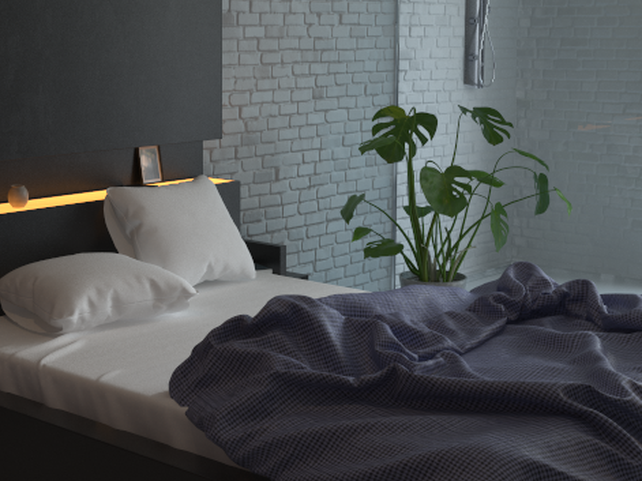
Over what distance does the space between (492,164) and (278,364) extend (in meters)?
3.17

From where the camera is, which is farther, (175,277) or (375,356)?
(175,277)

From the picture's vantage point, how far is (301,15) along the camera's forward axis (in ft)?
18.3

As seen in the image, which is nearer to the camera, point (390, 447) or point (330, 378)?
point (390, 447)

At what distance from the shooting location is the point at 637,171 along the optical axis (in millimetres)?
5512

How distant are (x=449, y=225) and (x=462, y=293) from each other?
232 cm

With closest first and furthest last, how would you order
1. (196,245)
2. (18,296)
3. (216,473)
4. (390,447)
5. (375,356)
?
(390,447) → (216,473) → (375,356) → (18,296) → (196,245)

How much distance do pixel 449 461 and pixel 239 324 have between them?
0.79m

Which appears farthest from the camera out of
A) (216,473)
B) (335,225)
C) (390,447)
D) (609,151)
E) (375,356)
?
(335,225)

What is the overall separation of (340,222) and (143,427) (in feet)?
9.71

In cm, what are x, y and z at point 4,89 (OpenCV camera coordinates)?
(-109, -52, 408)

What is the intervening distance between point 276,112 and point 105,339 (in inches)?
81.8

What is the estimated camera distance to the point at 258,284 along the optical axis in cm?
454

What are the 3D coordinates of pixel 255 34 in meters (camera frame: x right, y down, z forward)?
(-0.29, -0.92, 5.35)

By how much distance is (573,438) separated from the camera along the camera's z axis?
2.68 m

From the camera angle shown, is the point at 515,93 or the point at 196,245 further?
the point at 515,93

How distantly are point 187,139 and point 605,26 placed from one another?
6.66 ft

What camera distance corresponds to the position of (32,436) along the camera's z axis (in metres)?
3.30

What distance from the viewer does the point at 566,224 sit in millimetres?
5765

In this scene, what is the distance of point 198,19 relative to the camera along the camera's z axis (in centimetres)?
478

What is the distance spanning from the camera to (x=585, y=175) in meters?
5.67

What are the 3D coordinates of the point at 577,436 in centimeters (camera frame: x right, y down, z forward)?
(55, 42, 269)

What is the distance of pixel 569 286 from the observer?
369 cm
